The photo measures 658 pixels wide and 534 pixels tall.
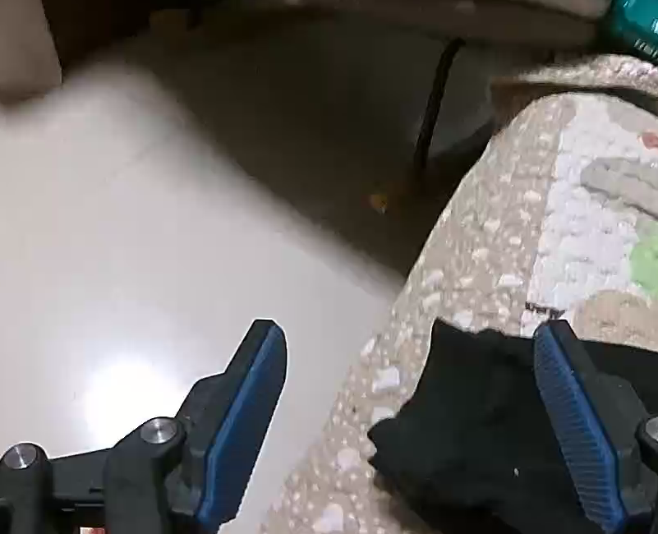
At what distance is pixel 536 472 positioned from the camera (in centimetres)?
19.6

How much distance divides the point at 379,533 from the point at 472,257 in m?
0.20

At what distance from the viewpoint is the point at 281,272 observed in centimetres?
70.8

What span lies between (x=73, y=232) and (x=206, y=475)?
0.71m

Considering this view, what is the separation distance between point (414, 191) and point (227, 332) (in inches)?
13.34

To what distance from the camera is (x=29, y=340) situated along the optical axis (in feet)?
1.87

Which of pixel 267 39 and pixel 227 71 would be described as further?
pixel 267 39

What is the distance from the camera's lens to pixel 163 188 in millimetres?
760

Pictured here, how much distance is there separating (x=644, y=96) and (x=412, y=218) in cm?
41.6

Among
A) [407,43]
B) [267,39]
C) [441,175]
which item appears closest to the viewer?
[441,175]

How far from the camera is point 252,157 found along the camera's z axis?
0.83m

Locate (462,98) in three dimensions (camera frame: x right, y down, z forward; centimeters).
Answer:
(23.4, -29.9, 83.9)

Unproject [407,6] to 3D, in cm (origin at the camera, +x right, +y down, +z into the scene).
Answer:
(7.9, -27.9, 48.8)

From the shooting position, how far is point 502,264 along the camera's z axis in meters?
0.32

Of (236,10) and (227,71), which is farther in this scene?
(236,10)

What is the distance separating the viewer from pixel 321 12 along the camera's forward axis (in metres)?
1.19

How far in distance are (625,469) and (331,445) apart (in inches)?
8.57

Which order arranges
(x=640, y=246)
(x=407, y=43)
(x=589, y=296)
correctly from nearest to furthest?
(x=589, y=296)
(x=640, y=246)
(x=407, y=43)

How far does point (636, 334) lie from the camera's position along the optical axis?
27.4cm

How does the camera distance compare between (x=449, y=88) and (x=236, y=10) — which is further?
(x=236, y=10)

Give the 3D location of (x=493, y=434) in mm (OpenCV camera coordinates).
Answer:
(72, 79, 215)

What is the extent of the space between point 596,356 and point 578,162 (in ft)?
0.67

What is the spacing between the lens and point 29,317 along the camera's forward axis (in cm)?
58.8
